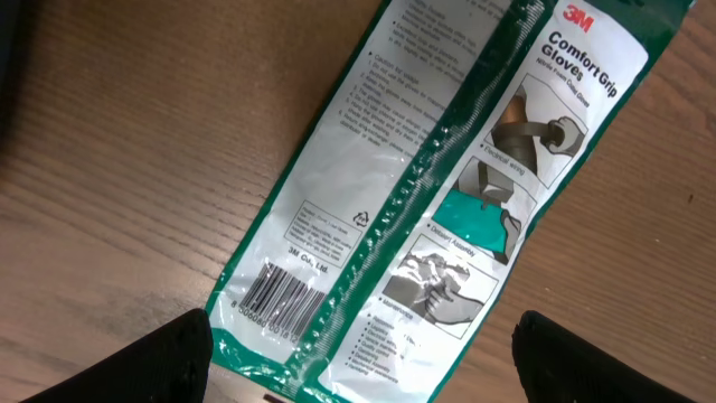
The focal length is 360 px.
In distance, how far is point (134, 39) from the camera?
17.7 cm

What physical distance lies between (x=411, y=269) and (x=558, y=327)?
112mm

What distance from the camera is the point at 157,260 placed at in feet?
0.64

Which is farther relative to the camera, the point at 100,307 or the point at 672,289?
the point at 672,289

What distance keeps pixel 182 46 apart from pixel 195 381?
0.16m

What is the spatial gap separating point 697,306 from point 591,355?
0.24 m

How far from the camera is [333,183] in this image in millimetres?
185

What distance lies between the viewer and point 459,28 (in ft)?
0.58

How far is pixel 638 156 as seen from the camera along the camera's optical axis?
214 millimetres

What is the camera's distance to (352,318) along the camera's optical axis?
0.19m

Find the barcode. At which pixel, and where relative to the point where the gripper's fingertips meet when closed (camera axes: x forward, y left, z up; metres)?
[282,302], offset (0.096, 0.040, -0.019)

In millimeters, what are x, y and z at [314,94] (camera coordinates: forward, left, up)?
(190, 24, 56)

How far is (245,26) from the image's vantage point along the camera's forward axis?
0.18 metres

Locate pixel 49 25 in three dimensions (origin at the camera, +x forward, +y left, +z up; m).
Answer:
(0.173, 0.149, 0.085)

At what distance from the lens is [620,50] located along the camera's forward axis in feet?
0.60

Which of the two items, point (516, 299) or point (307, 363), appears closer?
point (307, 363)

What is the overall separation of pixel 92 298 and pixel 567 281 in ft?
0.90
